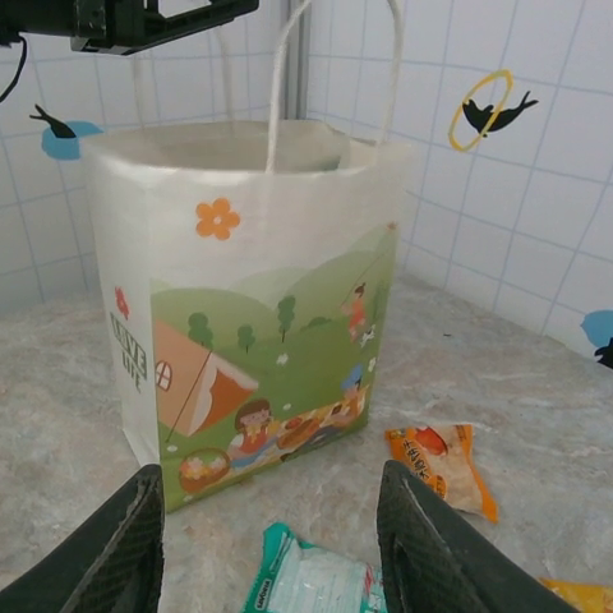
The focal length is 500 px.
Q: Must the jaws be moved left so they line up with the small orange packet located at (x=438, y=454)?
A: No.
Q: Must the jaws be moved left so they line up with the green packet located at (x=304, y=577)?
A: No.
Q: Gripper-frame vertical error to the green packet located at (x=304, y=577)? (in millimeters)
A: 228 down
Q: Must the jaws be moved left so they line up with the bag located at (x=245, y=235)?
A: Yes.
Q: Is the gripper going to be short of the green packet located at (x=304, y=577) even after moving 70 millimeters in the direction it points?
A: Yes.
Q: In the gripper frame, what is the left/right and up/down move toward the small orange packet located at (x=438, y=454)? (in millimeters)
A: 144 to the right; 225 down
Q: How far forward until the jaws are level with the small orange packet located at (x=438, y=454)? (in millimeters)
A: 258
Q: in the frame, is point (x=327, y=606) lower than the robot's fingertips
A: Yes.
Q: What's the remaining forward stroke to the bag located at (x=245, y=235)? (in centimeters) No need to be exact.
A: 21
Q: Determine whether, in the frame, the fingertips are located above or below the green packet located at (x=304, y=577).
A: Above.
